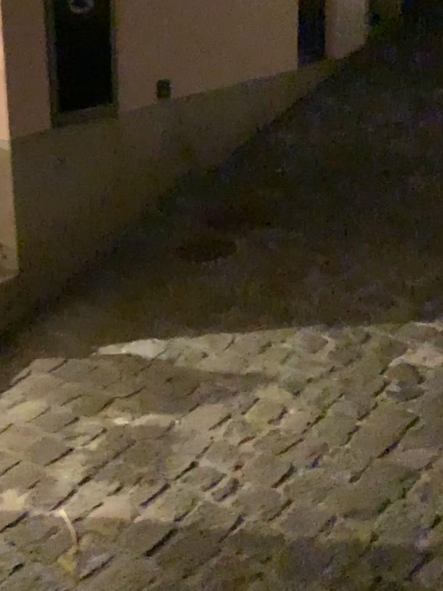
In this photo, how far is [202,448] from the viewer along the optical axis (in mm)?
2212

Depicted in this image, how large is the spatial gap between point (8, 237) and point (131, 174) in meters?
0.82

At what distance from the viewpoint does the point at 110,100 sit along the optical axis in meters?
3.34

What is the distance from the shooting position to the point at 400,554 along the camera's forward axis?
6.06 ft

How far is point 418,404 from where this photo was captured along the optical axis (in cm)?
232

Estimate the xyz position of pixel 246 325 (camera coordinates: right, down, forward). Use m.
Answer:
(0.07, 0.08, 2.76)

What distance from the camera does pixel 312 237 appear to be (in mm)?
3298

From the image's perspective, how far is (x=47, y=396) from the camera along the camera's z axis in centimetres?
246

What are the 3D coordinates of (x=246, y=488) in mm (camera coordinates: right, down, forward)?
(52, 410, 2061)

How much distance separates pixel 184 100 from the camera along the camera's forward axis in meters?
3.95

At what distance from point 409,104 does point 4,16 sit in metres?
2.72

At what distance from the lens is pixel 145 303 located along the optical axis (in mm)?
2927

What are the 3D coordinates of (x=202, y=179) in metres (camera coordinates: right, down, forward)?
(-0.08, -0.50, 3.97)

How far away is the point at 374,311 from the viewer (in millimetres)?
2768
